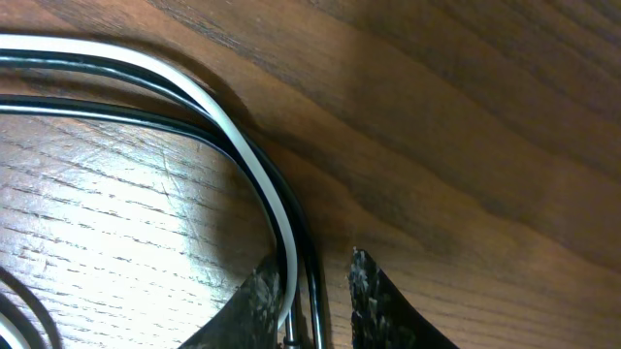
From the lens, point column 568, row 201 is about 10.9 centimeters away.
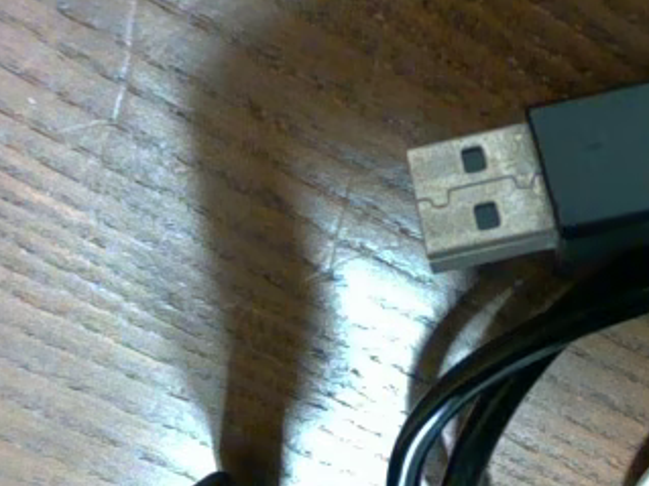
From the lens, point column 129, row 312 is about 8.8 centimeters away.
